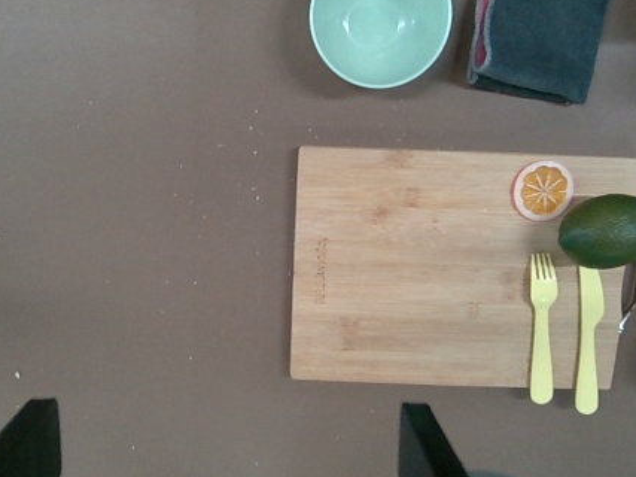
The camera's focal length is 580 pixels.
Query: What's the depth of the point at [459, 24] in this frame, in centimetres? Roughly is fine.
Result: 54 cm, roughly.
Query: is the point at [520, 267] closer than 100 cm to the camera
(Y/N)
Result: Y
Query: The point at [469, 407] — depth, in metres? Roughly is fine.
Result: 0.63 m from the camera.
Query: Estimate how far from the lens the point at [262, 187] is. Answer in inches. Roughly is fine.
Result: That's 22 in.
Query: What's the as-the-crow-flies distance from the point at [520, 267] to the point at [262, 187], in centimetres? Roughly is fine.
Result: 26 cm
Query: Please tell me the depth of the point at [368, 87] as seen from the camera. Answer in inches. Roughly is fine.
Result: It's about 21 in away.
